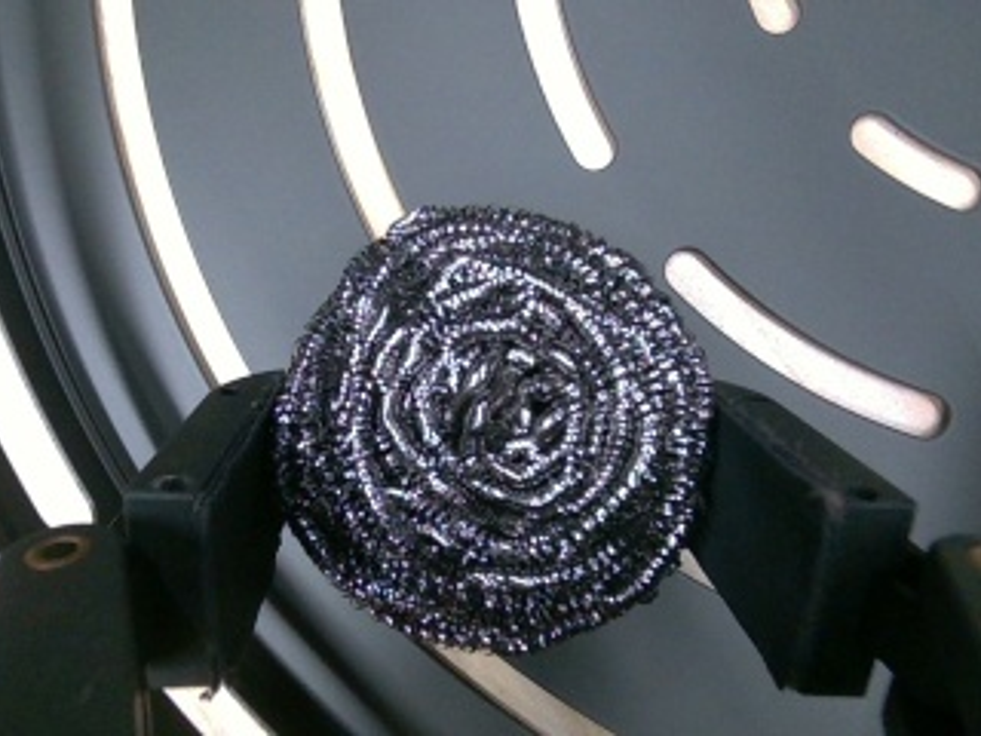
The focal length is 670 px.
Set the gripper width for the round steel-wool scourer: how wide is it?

1.9 in

